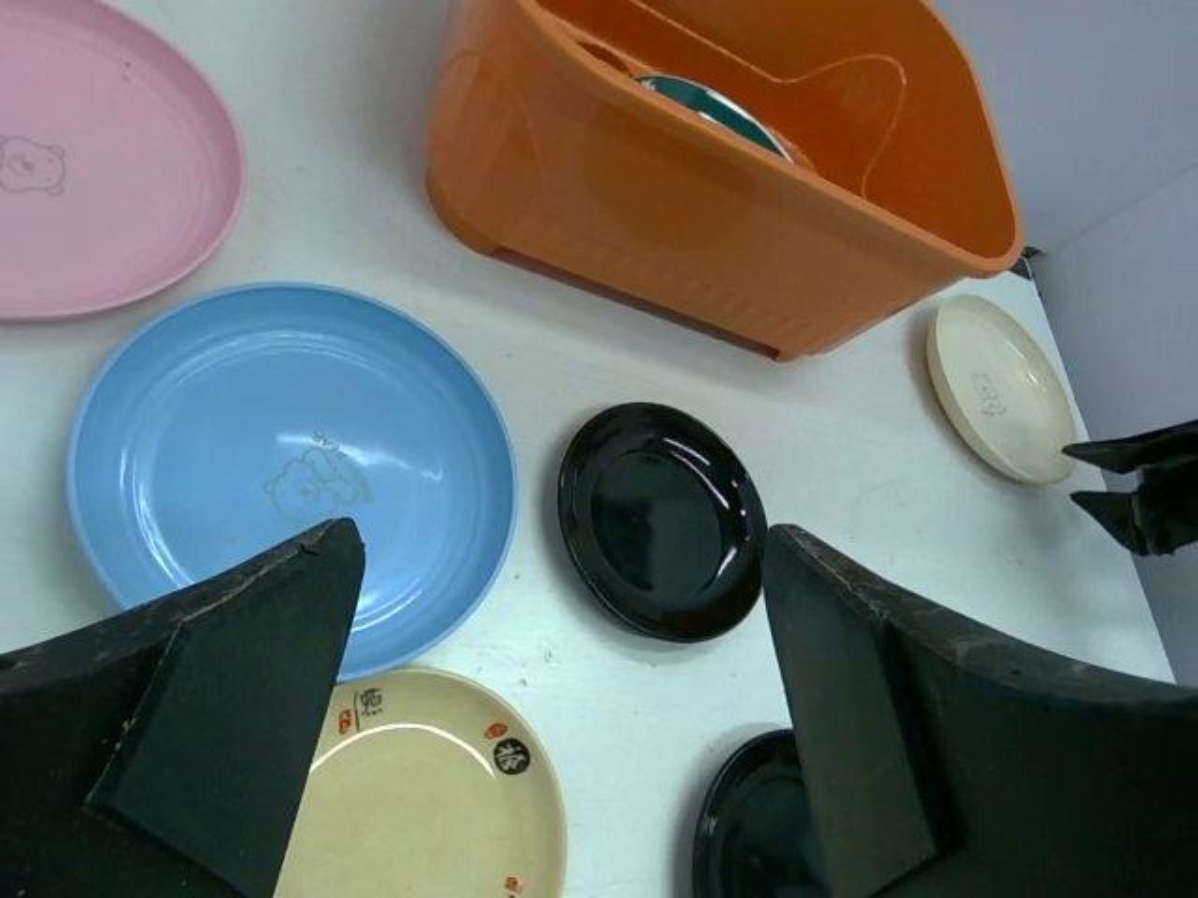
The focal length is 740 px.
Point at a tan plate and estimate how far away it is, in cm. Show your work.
Location: (1000, 391)
Edges: (942, 305), (1059, 479)
Size in the image = √((1059 − 942)² + (479 − 305)²) = 210 px
Real size ≈ 19.7 cm
Distance from the camera = focal length × real size / size in the image = 740 × 19.7 / 210 = 69.4 cm
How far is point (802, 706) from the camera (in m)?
0.122
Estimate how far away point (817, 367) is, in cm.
59.4
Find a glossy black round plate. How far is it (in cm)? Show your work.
Location: (659, 506)
Edges: (593, 418), (731, 625)
Size in the image = √((731 − 593)² + (625 − 418)²) = 249 px
Real size ≈ 14.7 cm
Distance from the camera = focal length × real size / size in the image = 740 × 14.7 / 249 = 43.7 cm
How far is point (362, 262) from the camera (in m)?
0.426
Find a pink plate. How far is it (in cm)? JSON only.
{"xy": [122, 158], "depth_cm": 37.8}
